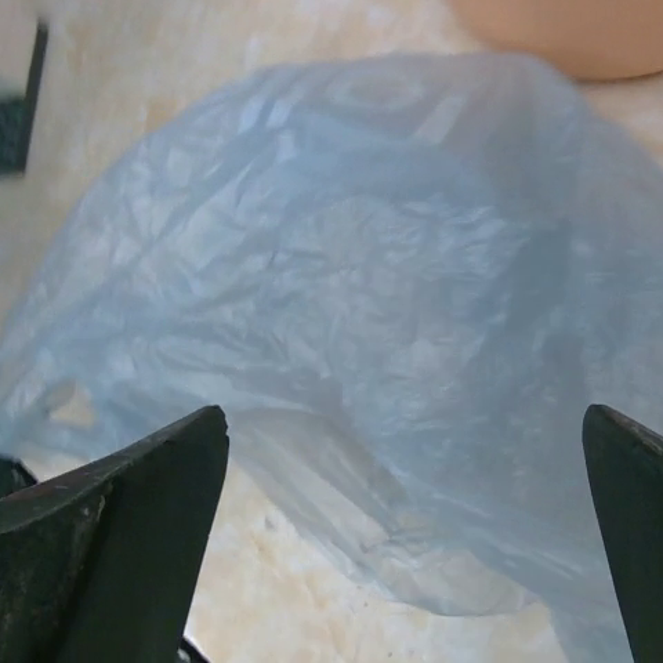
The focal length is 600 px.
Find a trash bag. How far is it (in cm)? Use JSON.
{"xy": [388, 258], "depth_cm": 22.4}
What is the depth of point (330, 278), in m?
0.23
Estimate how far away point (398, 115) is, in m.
0.24
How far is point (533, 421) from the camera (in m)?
0.22
